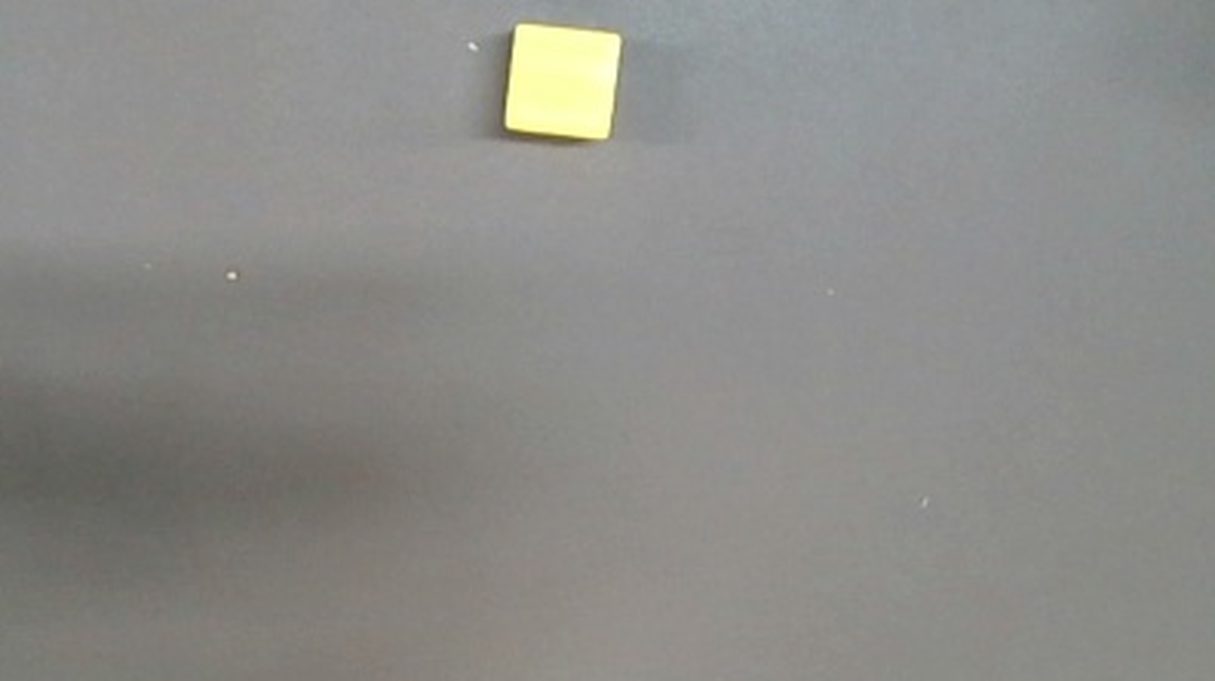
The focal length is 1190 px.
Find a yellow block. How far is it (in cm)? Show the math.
Location: (563, 72)
Opposite edges: (555, 136), (569, 30)
Size in pixels = √((569 − 555)² + (136 − 30)²) = 107 px
Physical size ≈ 5.0 cm
Distance = focal length × physical size / size in pixels = 1190 × 5.0 / 107 = 55.6 cm
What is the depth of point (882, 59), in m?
0.60
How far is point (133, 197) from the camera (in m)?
0.63
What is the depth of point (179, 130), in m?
0.62
